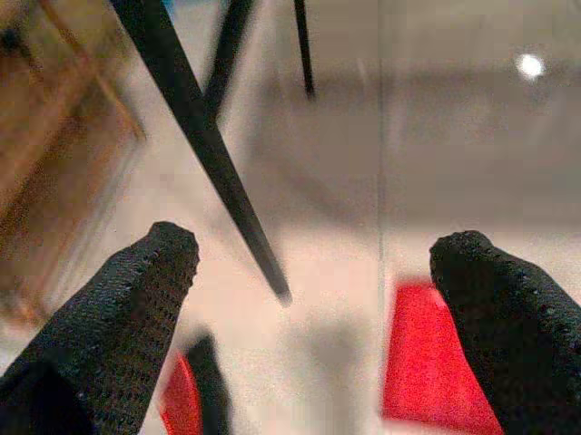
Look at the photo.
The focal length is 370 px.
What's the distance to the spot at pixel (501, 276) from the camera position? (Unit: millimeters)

75

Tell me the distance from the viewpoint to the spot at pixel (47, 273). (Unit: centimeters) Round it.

87

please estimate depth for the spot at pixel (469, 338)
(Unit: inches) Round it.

3

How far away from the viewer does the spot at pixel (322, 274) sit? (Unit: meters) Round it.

0.78

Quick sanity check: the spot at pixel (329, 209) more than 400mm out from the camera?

Yes

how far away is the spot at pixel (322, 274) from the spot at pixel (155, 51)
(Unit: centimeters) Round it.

60

